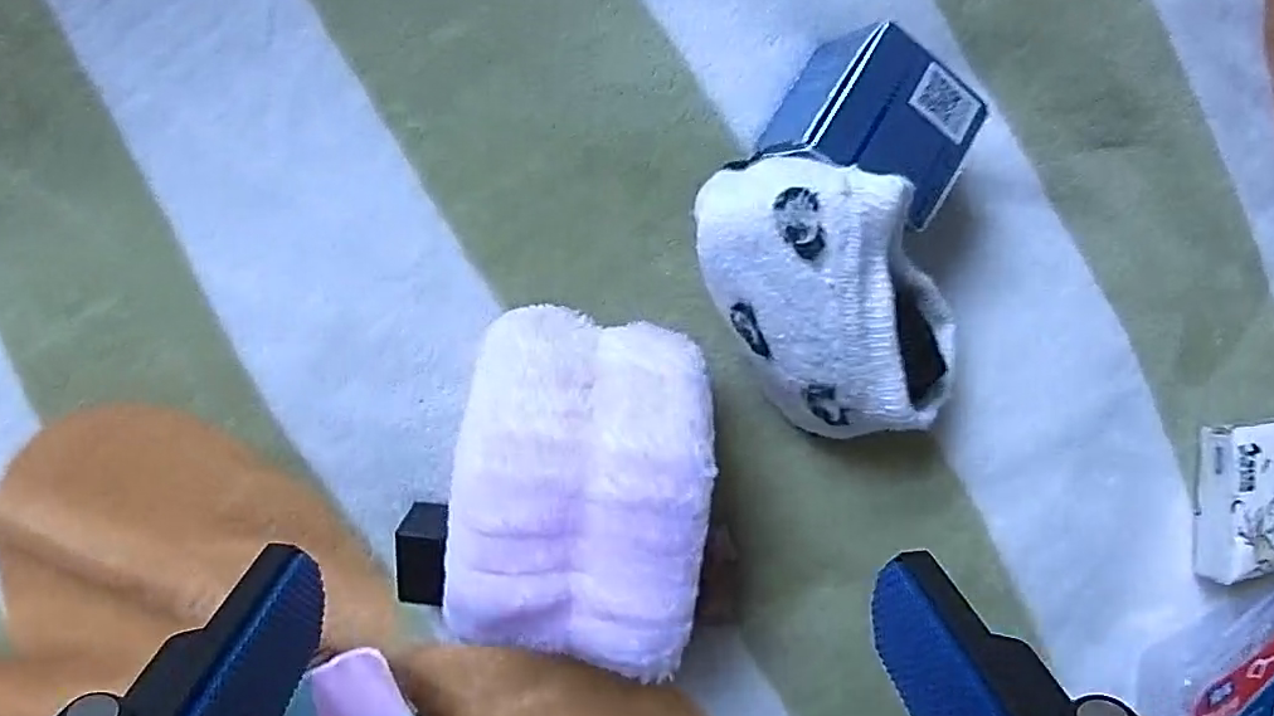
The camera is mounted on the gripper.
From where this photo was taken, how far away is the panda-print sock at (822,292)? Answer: The depth is 0.150 m.
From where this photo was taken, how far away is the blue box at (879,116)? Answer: The depth is 0.150 m.
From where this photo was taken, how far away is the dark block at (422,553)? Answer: The depth is 0.174 m.
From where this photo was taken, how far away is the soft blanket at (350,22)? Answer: The depth is 0.170 m.
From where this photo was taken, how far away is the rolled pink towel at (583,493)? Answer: The depth is 0.144 m.
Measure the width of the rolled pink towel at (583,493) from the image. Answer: Close to 0.050 m.
